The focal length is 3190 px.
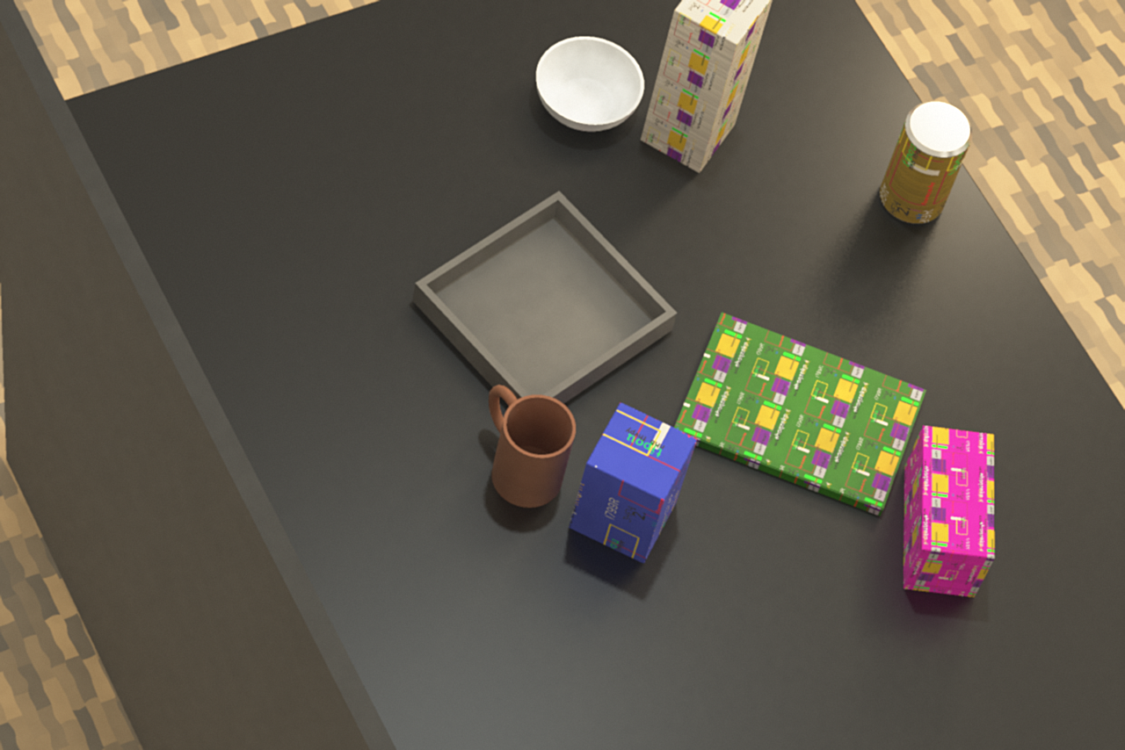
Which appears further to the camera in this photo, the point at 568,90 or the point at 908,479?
the point at 568,90

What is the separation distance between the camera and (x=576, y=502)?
2876 millimetres

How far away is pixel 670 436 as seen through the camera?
9.322 ft

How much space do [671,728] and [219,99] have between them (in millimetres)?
782

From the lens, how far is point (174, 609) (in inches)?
121.56

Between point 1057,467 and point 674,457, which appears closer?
point 674,457

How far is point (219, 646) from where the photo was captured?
9.725 feet

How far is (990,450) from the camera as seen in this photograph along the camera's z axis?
2.928 m

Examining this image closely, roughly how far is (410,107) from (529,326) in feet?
0.901

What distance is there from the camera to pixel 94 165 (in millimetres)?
2848

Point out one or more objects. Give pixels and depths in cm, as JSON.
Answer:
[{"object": "mug", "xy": [530, 447], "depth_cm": 295.1}, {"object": "bowl", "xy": [589, 83], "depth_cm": 317.9}]

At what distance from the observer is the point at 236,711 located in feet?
9.807

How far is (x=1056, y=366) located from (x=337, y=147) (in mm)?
729

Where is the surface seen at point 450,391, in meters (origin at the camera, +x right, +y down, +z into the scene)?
(-0.105, 0.015, 2.976)

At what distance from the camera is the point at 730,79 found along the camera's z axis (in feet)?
9.946

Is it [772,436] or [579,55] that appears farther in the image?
[579,55]

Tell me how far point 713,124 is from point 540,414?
14.44 inches

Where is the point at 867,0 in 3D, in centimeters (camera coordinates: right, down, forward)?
(39.8, -49.0, 416.3)
